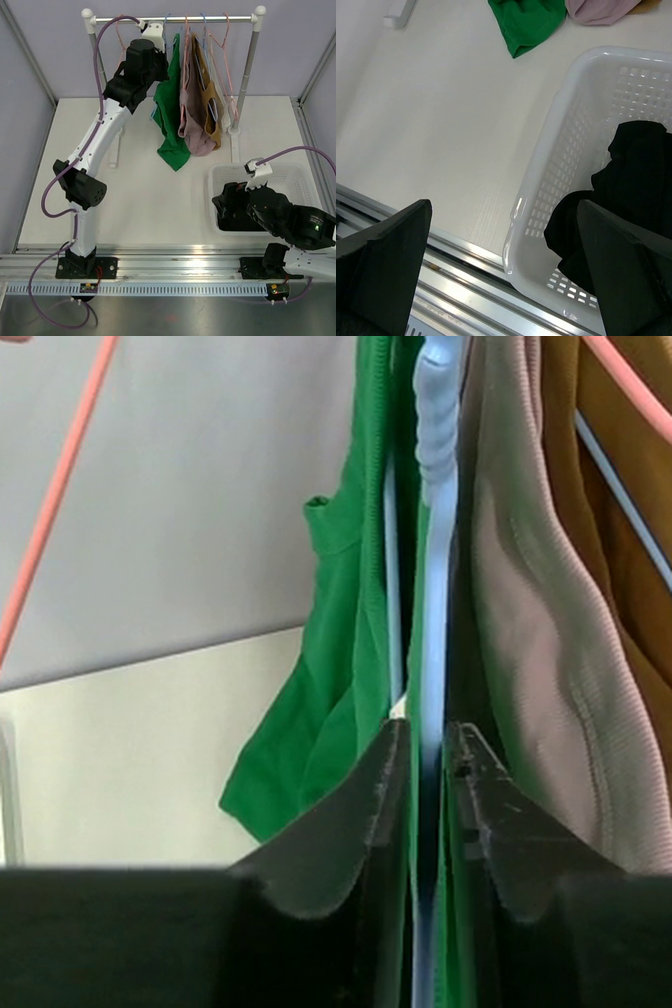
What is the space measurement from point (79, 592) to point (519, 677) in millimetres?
337

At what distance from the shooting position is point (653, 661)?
27.9 cm

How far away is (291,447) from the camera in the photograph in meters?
0.425

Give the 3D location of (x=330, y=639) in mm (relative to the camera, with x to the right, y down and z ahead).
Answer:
(-2, -18, 436)

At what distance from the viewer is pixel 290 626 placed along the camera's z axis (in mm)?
600

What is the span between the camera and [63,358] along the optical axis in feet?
1.138

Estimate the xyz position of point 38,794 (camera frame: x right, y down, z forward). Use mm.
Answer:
(-198, 82, 550)

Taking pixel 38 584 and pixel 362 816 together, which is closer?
pixel 362 816

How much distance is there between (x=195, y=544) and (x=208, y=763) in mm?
158

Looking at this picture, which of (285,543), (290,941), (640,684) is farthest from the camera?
(285,543)

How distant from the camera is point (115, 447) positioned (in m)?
0.400

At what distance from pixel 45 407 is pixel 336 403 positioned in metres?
0.139

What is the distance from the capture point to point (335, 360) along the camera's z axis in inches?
14.81

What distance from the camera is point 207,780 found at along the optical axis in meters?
0.548

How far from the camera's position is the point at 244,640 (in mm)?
596

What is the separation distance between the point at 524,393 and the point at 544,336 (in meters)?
0.039

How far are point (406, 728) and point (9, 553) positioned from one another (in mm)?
379

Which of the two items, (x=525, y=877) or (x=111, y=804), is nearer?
(x=525, y=877)

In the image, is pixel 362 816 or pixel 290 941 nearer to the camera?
pixel 290 941

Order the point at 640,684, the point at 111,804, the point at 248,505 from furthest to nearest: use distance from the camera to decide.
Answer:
the point at 111,804
the point at 248,505
the point at 640,684

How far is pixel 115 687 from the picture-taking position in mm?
583

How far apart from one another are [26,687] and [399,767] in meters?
0.519

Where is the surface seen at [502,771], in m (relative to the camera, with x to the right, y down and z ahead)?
(0.025, 0.015, 0.115)
